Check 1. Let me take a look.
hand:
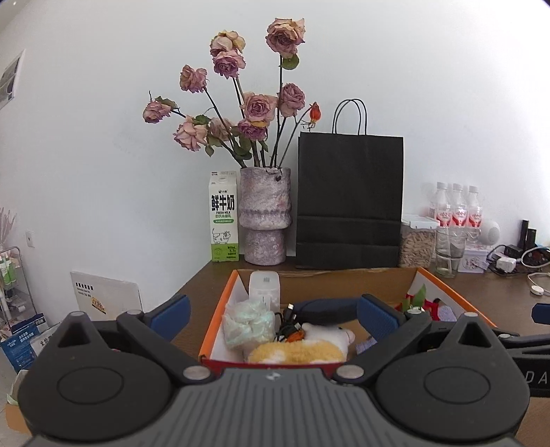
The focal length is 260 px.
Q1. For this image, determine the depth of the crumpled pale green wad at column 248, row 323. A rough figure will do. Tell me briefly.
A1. About 27 cm from the camera.

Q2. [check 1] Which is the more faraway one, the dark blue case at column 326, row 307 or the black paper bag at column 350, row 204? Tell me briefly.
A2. Looks like the black paper bag.

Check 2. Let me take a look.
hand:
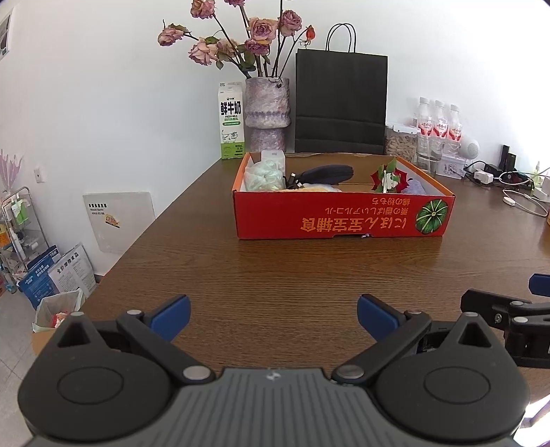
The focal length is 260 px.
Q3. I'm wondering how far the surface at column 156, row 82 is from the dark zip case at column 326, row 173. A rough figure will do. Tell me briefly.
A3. About 75 cm.

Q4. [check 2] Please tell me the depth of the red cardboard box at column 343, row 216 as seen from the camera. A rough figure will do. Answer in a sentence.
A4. The depth is 34 cm.

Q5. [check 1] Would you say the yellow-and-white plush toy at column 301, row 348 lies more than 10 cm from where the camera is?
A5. yes

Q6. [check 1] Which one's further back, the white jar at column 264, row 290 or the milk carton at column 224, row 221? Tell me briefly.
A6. Probably the milk carton.

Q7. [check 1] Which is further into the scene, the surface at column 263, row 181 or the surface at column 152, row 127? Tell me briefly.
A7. The surface at column 152, row 127, I'd say.

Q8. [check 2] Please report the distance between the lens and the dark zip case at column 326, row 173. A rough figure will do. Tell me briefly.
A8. Roughly 41 cm from the viewpoint.

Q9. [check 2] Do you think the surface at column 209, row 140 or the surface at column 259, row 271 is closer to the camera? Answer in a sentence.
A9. The surface at column 259, row 271 is closer.

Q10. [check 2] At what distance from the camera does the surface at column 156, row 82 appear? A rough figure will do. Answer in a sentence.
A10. The surface at column 156, row 82 sits about 77 cm away.

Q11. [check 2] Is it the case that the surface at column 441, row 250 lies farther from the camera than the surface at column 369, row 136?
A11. no

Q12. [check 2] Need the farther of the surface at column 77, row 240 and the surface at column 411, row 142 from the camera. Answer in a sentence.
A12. The surface at column 77, row 240 is further.

